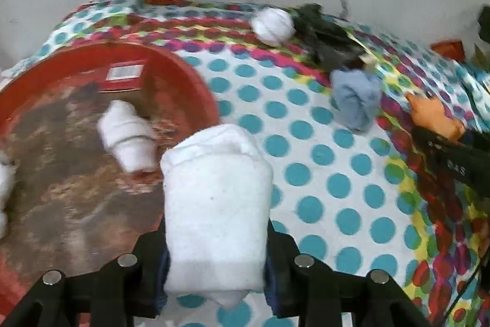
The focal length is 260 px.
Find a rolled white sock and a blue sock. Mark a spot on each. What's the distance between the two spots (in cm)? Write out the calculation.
Rolled white sock: pixel (130, 135), depth ≈ 19.5 cm
Blue sock: pixel (355, 99), depth ≈ 21.1 cm
Offset across the image ≈ 20.1 cm
Depth offset = 21.1 − 19.5 = 1.6 cm
Straight-line distance = √(offset across the image² + depth offset²) = √(20.1² + 1.6²) = 20.2 cm
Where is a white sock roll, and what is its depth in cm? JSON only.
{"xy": [217, 210], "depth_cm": 8.5}
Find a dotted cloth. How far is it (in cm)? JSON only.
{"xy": [324, 189], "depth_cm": 20.4}
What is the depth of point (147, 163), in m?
0.196
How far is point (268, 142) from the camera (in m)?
0.234
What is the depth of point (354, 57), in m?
0.244
